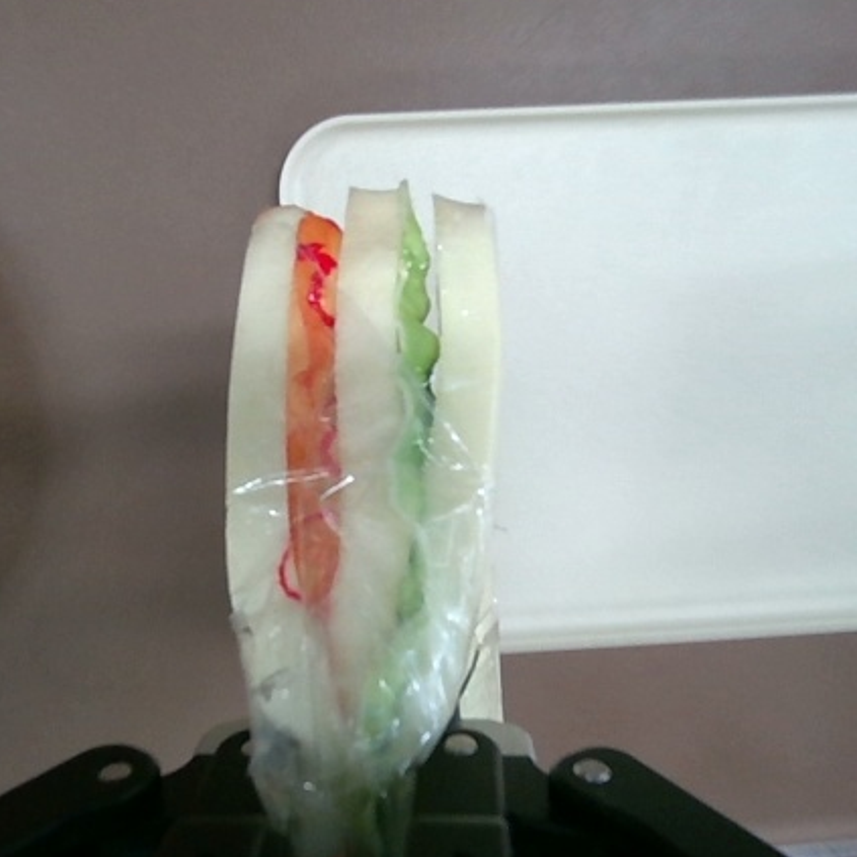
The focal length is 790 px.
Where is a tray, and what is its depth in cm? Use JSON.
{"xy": [799, 365], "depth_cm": 38.0}
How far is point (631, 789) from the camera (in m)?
0.10
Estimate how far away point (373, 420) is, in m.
0.12
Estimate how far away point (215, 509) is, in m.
0.39
